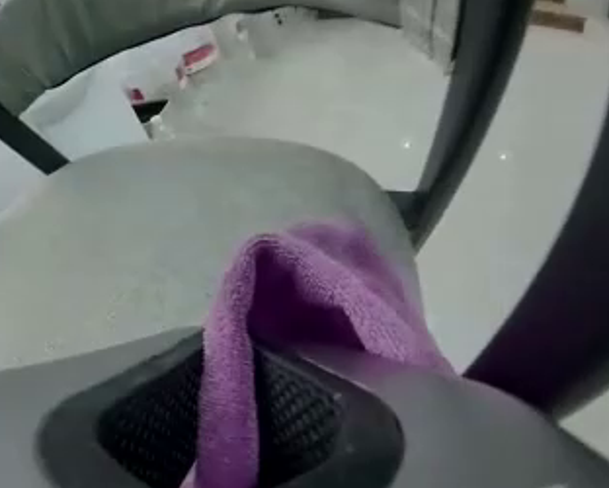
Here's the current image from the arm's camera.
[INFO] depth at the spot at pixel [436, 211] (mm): 227
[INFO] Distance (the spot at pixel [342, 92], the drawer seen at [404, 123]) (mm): Not in frame.
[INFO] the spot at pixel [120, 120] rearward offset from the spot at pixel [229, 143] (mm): 384
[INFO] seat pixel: [145, 235]
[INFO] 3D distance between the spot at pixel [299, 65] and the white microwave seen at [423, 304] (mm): No white microwave in view.
